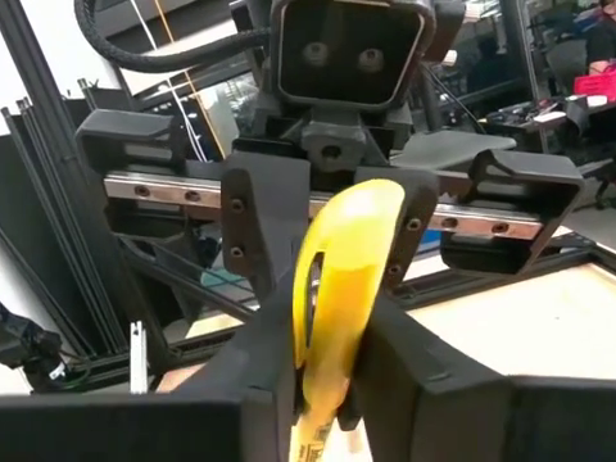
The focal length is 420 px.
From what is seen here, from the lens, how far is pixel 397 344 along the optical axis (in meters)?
0.07

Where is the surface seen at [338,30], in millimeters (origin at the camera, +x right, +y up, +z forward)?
(10, 69, 142)

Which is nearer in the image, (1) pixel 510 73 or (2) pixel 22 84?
(2) pixel 22 84

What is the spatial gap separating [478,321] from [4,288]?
3.30 metres

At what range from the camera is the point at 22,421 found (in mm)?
32

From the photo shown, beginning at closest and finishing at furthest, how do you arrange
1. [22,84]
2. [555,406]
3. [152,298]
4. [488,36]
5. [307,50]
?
[555,406] < [307,50] < [22,84] < [152,298] < [488,36]

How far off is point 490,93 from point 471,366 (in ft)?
12.59

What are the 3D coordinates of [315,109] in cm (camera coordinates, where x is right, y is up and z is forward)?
(0.3, 4.9, 16.7)

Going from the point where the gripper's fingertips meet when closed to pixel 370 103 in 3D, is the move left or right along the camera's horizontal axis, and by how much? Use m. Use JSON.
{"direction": "right", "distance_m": 0.021}

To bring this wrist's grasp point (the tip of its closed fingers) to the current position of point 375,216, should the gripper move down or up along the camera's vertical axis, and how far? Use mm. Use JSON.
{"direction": "up", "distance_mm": 21}

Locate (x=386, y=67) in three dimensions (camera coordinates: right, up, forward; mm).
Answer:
(29, 60, 153)

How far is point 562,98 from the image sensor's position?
230.0 cm

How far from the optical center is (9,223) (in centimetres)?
275.7

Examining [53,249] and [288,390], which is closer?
[288,390]

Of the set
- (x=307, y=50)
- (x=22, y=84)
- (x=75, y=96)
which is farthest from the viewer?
(x=75, y=96)

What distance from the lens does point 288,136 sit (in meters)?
0.17

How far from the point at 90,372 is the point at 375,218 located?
0.89 m

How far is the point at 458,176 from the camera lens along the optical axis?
6.61 inches

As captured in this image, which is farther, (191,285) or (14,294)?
(14,294)

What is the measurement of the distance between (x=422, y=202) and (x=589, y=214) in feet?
10.93

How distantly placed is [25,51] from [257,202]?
0.65m

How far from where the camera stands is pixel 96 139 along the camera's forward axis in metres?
0.15

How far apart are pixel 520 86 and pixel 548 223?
12.369ft

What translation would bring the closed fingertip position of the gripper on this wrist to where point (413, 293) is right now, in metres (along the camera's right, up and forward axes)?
(0.176, -0.088, 0.611)

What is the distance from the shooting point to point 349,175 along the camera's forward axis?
0.546 ft

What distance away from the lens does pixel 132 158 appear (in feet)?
0.53

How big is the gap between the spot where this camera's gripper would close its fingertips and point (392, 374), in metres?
0.04
